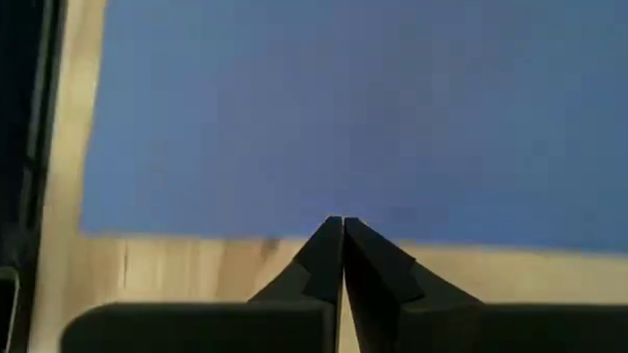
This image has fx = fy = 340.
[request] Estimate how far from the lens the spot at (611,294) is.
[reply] 10.4 centimetres
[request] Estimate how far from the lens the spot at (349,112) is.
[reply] 14.3 centimetres
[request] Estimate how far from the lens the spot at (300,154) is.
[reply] 14.7 centimetres
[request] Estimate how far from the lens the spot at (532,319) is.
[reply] 3.4 centimetres
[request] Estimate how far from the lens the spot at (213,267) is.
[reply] 15.4 centimetres
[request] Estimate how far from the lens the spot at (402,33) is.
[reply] 14.1 centimetres
